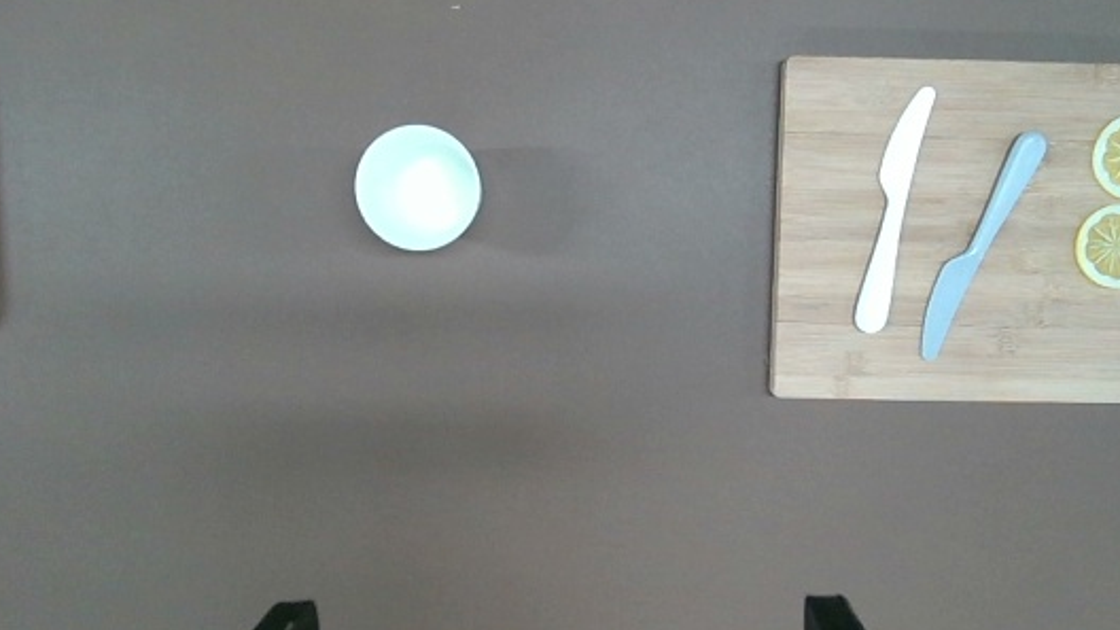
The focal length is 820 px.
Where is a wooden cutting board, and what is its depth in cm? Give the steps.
Pixel: (1038, 331)
Endpoints: (1008, 400), (1016, 65)
Size in the image = sqrt((1016 - 1008)**2 + (400 - 65)**2) = 335 px
Actual size ~ 23.7 cm
Depth = focal length * actual size / size in the image = 820 * 23.7 / 335 = 58.0 cm
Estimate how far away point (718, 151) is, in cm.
58.0
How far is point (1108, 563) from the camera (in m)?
0.613
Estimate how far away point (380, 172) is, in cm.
52.1
